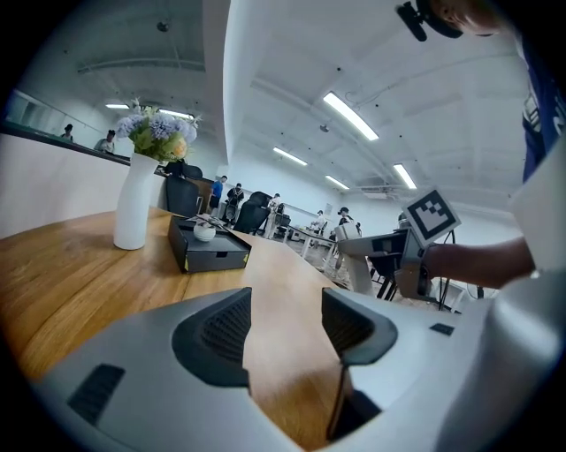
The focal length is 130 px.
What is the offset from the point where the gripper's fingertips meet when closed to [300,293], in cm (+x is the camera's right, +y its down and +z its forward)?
(3.9, 15.4, 26.6)

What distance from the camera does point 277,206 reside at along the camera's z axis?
4.35 meters

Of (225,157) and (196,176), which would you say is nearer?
(196,176)

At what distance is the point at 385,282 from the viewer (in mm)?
1493

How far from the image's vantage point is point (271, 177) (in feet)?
16.44

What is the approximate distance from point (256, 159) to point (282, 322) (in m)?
5.36

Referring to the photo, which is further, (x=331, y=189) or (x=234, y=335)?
(x=331, y=189)

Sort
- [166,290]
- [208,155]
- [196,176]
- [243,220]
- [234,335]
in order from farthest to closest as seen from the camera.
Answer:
[208,155] > [243,220] > [196,176] > [166,290] > [234,335]

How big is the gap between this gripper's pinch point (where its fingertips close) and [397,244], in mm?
164

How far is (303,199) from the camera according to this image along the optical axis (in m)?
5.57

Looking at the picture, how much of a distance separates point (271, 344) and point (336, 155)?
16.119ft

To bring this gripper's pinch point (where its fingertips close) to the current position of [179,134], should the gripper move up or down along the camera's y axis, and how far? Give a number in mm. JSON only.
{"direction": "up", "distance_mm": 252}

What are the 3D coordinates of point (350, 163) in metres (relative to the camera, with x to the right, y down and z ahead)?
(2.303, -2.156, 4.165)

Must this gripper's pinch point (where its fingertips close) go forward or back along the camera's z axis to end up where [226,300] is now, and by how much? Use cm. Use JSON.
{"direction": "back", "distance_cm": 3.8}

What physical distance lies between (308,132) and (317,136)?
275 mm

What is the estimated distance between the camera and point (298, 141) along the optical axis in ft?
12.86

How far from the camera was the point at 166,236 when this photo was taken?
0.39 metres

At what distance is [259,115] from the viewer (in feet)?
10.02

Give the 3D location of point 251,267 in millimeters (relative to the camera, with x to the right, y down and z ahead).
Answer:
(-115, 146, 443)

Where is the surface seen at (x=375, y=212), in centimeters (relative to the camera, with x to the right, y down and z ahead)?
(351.9, -49.9, 460.8)

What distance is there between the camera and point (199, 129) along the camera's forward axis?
373.1 cm

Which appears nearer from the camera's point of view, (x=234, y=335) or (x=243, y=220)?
(x=234, y=335)

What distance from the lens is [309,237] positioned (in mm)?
2807

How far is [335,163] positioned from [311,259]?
354.5 cm

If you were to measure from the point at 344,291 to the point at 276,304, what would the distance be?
257 mm

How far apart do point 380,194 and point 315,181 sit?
107.82 inches

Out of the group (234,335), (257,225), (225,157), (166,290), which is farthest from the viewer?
(225,157)
